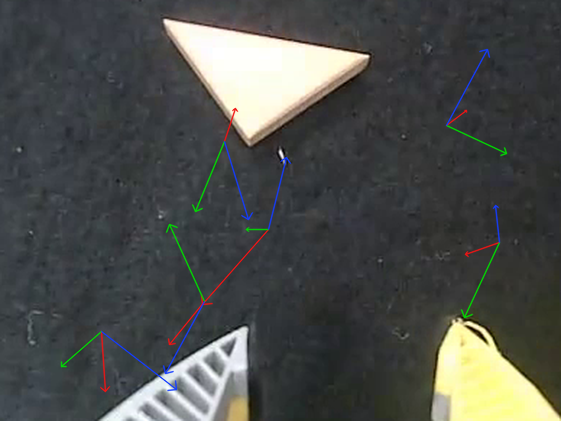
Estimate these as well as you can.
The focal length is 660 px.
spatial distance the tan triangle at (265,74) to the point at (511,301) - 0.079 m
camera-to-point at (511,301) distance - 0.155 m
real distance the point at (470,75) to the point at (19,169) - 0.113 m
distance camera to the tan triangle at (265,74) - 0.156 m
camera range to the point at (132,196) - 0.160 m
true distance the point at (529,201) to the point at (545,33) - 0.043 m
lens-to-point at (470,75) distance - 0.166 m
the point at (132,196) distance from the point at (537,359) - 0.103 m
